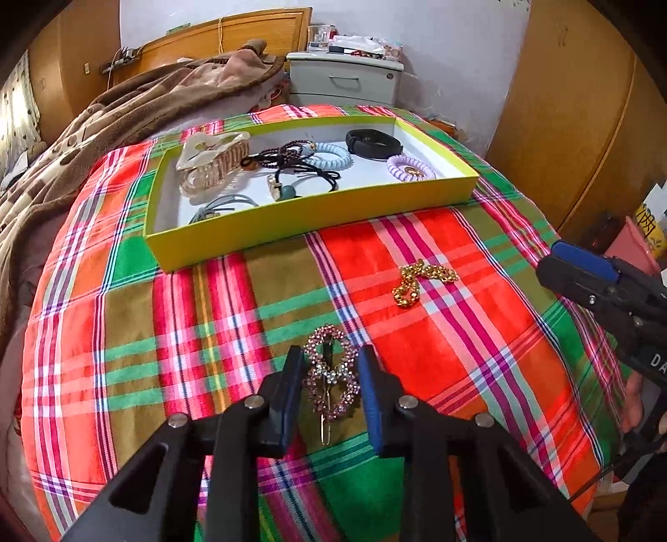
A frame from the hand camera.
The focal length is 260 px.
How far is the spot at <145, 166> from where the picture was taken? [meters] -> 0.237 meters
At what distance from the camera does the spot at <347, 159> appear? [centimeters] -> 23.2 centimeters
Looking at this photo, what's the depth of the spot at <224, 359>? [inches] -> 4.9 inches
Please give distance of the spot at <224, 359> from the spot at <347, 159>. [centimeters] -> 21.0 centimeters
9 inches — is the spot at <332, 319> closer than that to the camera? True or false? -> True
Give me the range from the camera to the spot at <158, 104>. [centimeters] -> 38.2 centimeters
